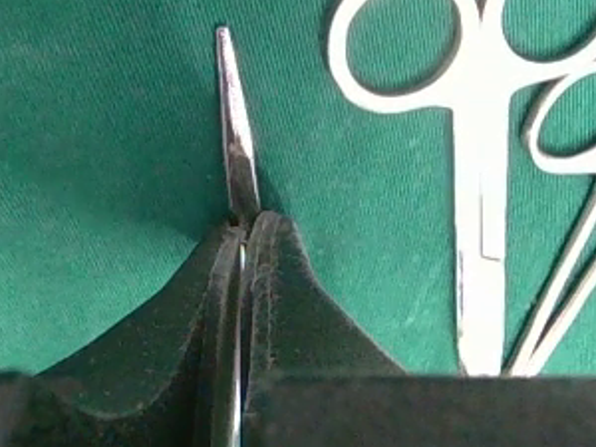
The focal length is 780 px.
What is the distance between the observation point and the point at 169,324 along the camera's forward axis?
93 mm

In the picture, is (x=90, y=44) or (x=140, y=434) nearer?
(x=140, y=434)

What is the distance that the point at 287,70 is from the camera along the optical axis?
0.127 meters

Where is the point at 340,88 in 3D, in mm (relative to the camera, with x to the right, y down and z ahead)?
(7, -23, 131)

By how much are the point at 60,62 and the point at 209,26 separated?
2.3 centimetres

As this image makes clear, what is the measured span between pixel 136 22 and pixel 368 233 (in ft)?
0.212

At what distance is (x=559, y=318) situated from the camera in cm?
18.5

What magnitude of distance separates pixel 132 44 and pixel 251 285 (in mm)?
41

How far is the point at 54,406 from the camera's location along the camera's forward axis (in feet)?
0.122

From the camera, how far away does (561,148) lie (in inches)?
5.95

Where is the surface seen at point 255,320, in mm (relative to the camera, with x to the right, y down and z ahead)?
(-5, 12, 96)

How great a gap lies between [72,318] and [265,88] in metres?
0.062

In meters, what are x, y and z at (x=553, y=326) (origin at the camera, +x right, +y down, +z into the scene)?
(0.060, 0.024, 0.187)

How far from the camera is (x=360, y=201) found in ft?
0.492

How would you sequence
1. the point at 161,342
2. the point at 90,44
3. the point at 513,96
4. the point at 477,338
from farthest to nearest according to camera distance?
the point at 477,338, the point at 513,96, the point at 90,44, the point at 161,342

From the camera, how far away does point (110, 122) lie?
0.413ft

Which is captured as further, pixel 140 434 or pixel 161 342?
pixel 161 342

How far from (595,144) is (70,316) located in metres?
0.108

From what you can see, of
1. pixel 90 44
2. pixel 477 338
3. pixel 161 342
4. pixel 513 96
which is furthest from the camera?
pixel 477 338

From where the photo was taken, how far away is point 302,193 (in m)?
0.145

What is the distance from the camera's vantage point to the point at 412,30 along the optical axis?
12.7cm

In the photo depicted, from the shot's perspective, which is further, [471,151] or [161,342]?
[471,151]

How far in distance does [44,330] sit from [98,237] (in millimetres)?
26
